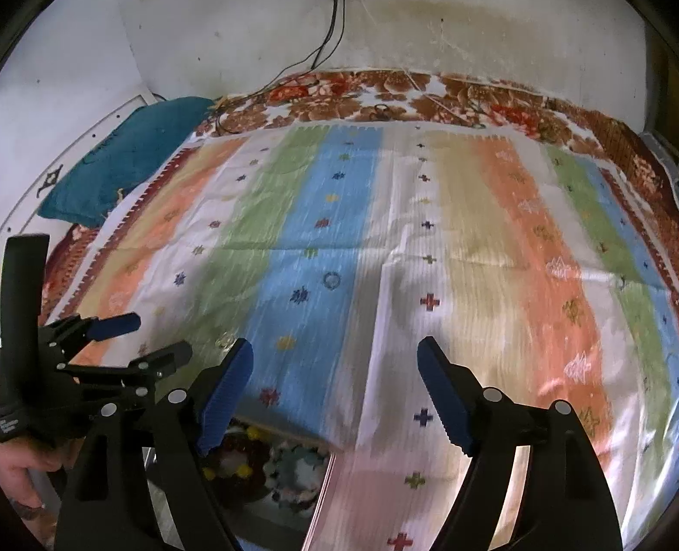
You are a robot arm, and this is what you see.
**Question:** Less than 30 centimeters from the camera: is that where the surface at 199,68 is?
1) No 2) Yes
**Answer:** 1

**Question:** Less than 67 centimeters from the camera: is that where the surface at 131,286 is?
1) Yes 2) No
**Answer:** 1

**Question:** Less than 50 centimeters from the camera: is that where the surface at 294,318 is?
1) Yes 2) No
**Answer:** 1

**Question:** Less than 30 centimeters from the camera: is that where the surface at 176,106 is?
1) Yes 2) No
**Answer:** 2

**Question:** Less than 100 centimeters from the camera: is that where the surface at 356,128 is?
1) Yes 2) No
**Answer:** 1

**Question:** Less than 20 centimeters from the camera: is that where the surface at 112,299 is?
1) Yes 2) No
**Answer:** 2

